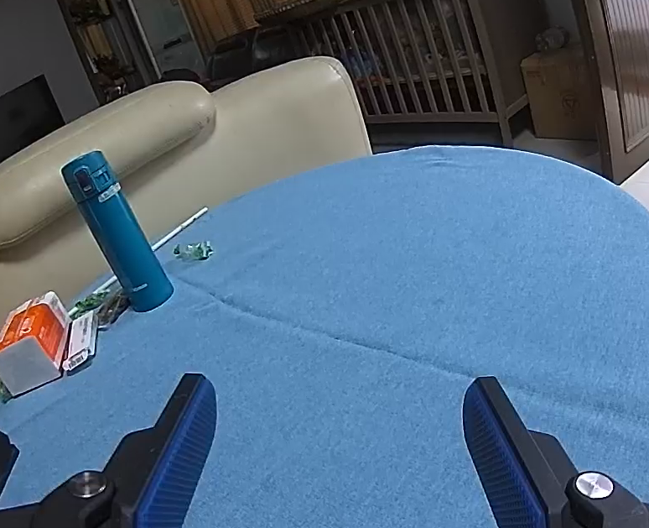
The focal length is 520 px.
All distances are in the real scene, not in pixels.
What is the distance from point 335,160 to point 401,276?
622 mm

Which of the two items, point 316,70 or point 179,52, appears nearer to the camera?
point 316,70

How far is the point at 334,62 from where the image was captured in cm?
108.7

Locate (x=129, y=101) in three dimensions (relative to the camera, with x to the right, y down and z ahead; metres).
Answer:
(-0.348, -0.285, 0.837)

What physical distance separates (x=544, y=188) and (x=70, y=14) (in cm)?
430.0

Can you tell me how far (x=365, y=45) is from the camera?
226.5 cm

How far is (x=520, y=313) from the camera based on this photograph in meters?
0.40

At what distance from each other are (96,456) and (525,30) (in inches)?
88.74

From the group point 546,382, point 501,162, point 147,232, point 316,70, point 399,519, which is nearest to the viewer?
point 399,519

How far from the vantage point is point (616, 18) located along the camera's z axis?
53.18 inches

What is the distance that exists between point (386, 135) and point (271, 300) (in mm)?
2090

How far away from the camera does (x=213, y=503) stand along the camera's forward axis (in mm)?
337

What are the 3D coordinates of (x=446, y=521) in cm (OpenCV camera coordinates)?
(7.1, 15.1, 26.9)

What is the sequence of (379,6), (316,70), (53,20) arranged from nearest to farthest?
(316,70), (379,6), (53,20)

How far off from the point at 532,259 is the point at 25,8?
14.582ft

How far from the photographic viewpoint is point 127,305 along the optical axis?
0.67 m

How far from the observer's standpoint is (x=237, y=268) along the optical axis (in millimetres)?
651

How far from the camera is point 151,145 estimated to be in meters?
0.83

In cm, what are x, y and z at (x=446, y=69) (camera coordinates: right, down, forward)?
(52.0, -82.9, 204.7)

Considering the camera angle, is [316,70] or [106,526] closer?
[106,526]

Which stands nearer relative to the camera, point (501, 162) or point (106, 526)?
point (106, 526)

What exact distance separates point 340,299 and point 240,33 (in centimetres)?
359.5

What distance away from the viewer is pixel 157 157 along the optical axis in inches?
33.67
